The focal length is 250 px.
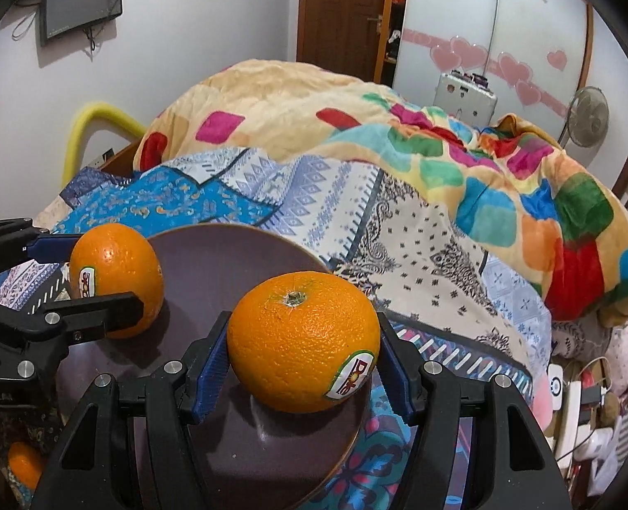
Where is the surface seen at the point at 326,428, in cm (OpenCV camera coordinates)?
(0.7, 8.1, 10.0)

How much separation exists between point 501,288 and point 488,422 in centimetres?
31.7

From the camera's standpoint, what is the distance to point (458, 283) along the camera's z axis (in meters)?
0.211

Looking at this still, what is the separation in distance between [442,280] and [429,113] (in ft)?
2.476

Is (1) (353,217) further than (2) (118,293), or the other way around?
(1) (353,217)

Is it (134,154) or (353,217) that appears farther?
(134,154)

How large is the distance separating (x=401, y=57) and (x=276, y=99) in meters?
1.463

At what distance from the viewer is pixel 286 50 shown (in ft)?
6.349

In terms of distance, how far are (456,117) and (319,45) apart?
1580 millimetres

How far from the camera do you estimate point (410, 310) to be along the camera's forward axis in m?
0.162

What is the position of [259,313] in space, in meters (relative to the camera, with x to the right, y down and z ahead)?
(-0.019, 0.020, 0.086)

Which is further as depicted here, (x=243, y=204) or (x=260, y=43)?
(x=260, y=43)

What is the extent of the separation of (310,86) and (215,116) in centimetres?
30.0

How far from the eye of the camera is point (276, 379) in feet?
0.240

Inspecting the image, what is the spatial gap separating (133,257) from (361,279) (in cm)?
14.4

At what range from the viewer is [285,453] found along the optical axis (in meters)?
0.093

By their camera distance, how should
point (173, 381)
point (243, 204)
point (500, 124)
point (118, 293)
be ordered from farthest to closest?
point (500, 124)
point (243, 204)
point (118, 293)
point (173, 381)

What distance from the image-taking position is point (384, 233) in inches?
10.72

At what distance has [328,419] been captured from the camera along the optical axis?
0.338ft

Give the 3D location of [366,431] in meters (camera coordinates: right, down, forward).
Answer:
(0.030, 0.095, 0.112)

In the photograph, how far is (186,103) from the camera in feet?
1.582

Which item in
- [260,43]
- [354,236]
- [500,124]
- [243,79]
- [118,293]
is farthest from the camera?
[260,43]

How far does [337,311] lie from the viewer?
83 millimetres
